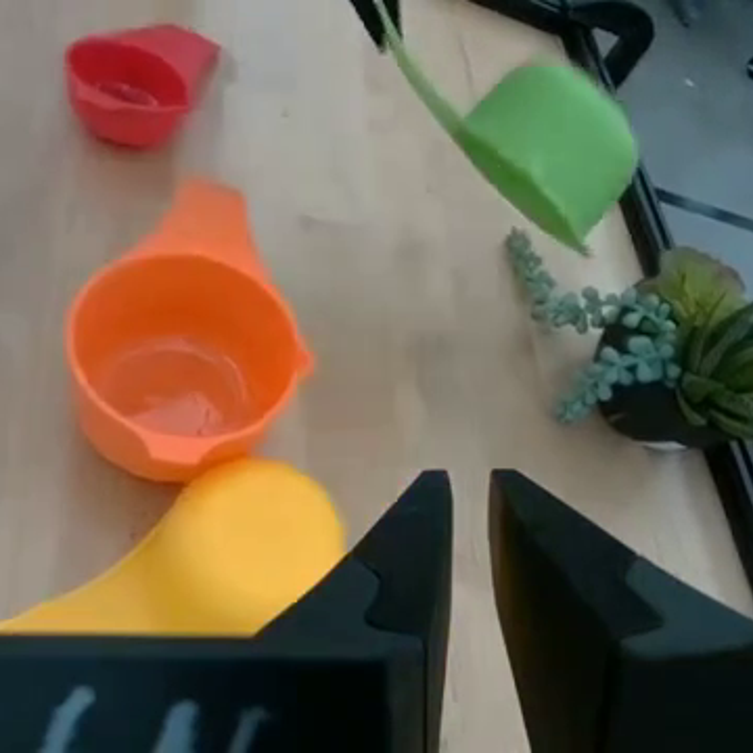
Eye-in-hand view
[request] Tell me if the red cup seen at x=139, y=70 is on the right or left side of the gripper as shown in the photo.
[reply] left
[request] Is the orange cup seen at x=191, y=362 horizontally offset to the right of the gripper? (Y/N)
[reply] N
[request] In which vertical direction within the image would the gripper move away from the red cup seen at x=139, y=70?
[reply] down
